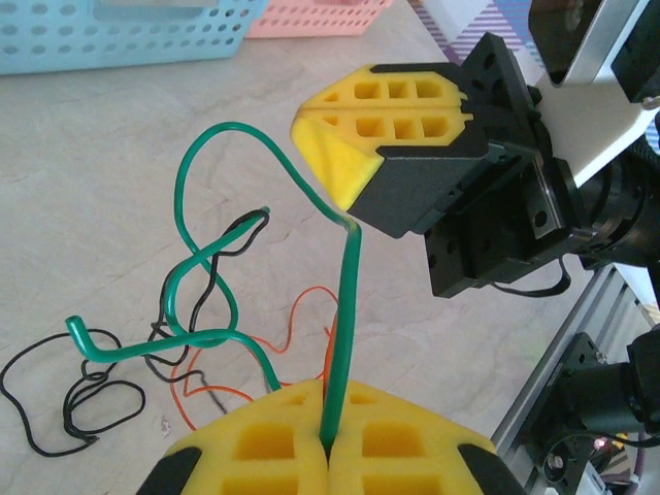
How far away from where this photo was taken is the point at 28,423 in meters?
0.193

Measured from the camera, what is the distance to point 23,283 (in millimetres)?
215

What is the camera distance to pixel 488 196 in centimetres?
16.1

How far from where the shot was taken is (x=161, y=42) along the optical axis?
11.74 inches

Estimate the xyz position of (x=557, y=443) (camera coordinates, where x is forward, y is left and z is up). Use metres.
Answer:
(0.366, -0.213, -0.178)

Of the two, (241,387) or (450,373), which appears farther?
(450,373)

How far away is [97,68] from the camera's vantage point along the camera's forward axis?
288mm

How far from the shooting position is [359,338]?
31.6 centimetres

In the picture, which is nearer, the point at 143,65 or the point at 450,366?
the point at 143,65

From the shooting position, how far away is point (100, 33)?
0.260m

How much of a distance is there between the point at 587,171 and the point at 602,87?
2.8 centimetres

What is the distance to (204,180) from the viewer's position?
30.1 cm

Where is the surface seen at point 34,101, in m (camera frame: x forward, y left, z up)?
(0.258, 0.186, 0.095)

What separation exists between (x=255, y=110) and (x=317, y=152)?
23.1cm

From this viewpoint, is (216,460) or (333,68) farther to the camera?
(333,68)

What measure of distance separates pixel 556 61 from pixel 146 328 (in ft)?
0.781

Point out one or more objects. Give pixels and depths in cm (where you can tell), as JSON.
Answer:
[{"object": "table", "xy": [93, 186], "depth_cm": 25.6}, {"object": "green cable", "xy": [349, 299]}]

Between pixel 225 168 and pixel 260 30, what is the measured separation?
0.165 metres
